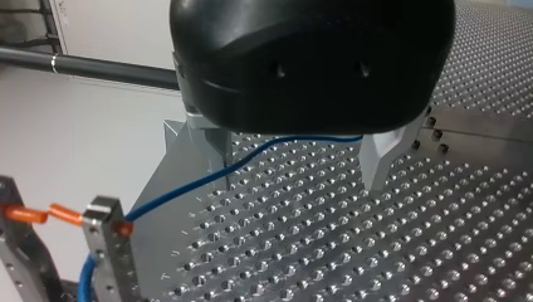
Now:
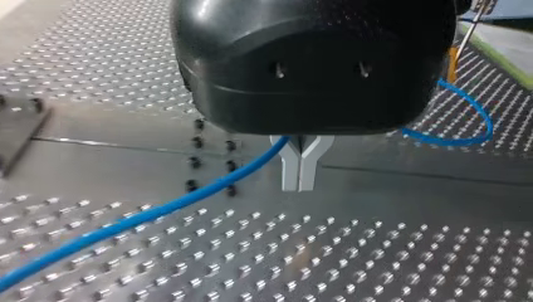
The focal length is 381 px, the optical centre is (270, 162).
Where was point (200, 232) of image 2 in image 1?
[431, 171]
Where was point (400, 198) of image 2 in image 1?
out of view
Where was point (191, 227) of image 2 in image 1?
[423, 168]
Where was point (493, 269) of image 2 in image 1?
out of view
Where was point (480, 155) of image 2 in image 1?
out of view
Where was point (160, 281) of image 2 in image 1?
[416, 193]
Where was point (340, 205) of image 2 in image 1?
[528, 165]
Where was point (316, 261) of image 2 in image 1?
[519, 196]
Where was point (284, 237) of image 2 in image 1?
[491, 180]
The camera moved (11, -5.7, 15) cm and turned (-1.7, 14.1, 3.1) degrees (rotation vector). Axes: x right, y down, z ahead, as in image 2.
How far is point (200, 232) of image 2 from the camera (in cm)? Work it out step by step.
Same point in image 1: (431, 171)
Lens distortion: small
Without the rotation = (431, 171) rotated by (1.7, -14.1, -3.1) degrees = (329, 154)
Disparity in x = 329 - 200 = 129 px
Pixels from centre = 329 - 270 = 59 px
Depth = (focal length * move right - pixels from centre * move ahead) / disparity = (381 * 11 - 59 * 15) / 129 = (4191 - 885) / 129 = 3306 / 129 = 25.6 cm
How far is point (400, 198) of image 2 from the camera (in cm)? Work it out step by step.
Same point in image 1: out of view, so can't triangulate
Depth by eye: about 33.7 cm
